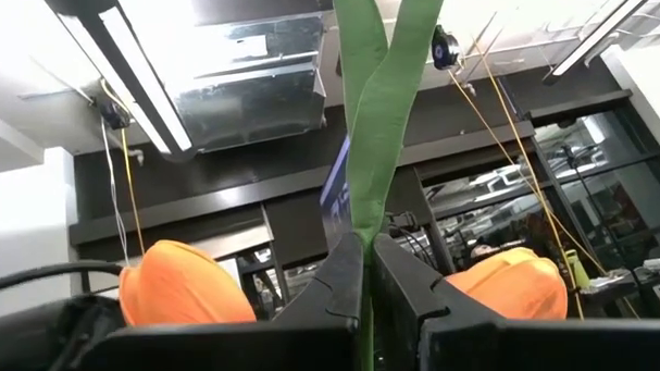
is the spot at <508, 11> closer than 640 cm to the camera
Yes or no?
yes
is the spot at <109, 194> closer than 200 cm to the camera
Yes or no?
no
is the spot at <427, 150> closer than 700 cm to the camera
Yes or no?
yes
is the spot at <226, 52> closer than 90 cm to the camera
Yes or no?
no
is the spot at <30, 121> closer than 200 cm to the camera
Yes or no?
no
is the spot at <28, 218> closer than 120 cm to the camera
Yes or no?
no
